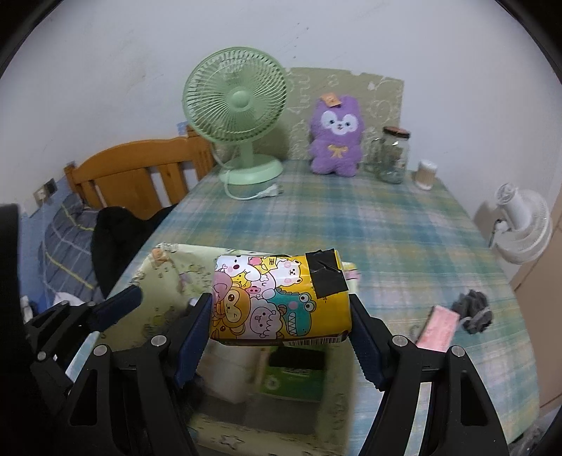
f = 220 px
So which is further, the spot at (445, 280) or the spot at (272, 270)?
spot at (445, 280)
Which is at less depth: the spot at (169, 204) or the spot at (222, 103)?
spot at (222, 103)
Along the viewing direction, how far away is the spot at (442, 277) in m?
0.259
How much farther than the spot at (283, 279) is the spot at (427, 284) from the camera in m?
0.144
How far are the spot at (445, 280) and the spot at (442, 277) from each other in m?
0.007
